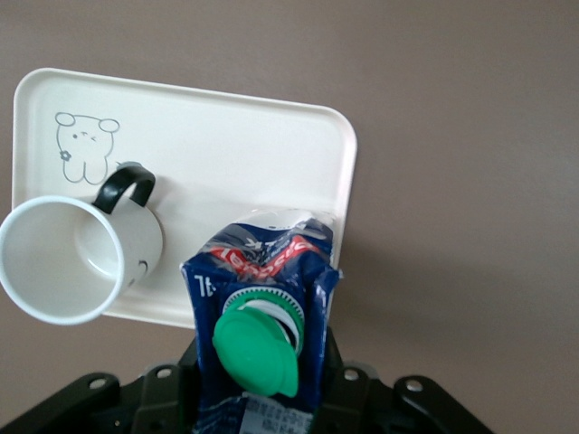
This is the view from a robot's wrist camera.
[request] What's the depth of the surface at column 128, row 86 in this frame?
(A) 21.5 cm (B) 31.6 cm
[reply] (B) 31.6 cm
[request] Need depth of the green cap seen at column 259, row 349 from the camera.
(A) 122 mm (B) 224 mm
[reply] (A) 122 mm
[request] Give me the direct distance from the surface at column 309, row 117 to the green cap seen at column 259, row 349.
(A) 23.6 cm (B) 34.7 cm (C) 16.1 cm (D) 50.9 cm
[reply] (A) 23.6 cm
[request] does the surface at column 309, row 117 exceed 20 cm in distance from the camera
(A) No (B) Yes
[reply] (B) Yes
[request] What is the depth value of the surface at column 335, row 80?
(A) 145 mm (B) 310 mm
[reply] (B) 310 mm
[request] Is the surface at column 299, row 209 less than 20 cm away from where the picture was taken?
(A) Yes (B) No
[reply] (B) No
